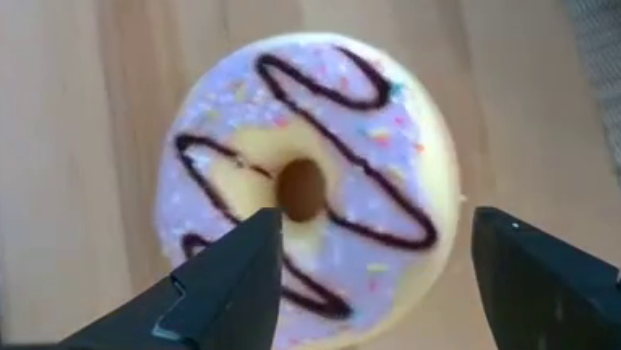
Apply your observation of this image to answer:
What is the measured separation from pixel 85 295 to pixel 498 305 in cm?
14.6

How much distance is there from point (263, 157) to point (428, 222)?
0.043 metres

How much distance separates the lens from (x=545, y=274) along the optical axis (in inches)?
3.00

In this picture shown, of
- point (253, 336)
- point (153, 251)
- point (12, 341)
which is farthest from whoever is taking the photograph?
point (12, 341)

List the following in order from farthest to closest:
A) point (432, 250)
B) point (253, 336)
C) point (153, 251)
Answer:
point (153, 251) > point (432, 250) > point (253, 336)

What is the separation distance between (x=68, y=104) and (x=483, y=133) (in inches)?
5.65

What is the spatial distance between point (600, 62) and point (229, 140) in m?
0.094

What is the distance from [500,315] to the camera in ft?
0.306

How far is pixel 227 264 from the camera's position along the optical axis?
80 mm

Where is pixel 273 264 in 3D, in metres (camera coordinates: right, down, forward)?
(-0.007, 0.016, 0.096)

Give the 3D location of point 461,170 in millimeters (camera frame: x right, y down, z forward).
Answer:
(40, -1, 139)

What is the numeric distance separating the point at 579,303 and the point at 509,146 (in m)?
0.072

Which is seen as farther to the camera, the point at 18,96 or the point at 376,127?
the point at 18,96

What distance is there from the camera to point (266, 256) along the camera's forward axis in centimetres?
8.9

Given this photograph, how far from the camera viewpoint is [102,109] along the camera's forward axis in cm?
18.5

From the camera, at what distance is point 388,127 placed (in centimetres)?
11.9

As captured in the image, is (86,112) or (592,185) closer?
(592,185)

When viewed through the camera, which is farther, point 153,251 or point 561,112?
point 153,251

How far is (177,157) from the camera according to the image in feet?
0.454

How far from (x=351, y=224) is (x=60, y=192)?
0.395 ft

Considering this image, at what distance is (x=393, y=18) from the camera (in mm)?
146

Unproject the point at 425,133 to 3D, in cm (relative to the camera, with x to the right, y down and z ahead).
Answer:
(2.6, -0.9, 12.0)

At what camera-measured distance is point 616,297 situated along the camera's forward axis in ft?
0.219
